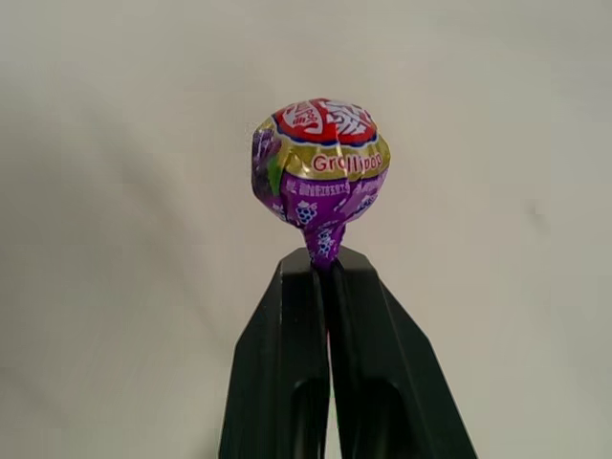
**Question:** Let me know the depth of the purple lollipop @ (321, 163). (Unit: inches) Tell me briefly.
**Answer:** The purple lollipop @ (321, 163) is at a depth of 3.0 inches.

**Question:** I need the actual distance from the spot at (249, 354) to the purple lollipop @ (321, 163), not the on-screen one. (Unit: inches) Use a full sentence.
**Answer:** The actual distance between the spot at (249, 354) and the purple lollipop @ (321, 163) is close to 1.5 inches.

**Question:** how far away is the spot at (289, 204) from the spot at (315, 168)
(Unit: inches) Use a full sentence.
**Answer:** A straight line from the spot at (315, 168) to the spot at (289, 204) would be 0.4 inches long.

